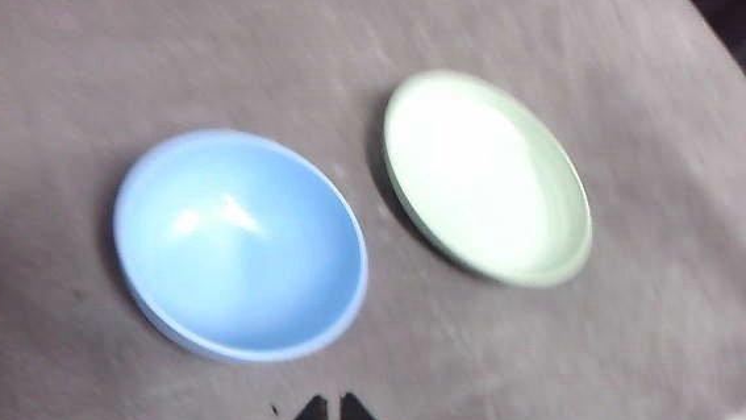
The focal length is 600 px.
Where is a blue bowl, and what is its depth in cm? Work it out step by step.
Pixel: (242, 246)
Endpoints: (115, 245), (365, 245)
Size in the image = 365 − 115 = 250 px
Physical size ≈ 14.2 cm
Depth = focal length × physical size ÷ size in the image = 600 × 14.2 ÷ 250 = 34.1 cm
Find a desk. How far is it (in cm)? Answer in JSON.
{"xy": [24, 71], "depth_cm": 36.5}
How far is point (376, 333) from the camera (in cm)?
39.3
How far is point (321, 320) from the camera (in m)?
0.33
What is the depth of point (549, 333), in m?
0.46
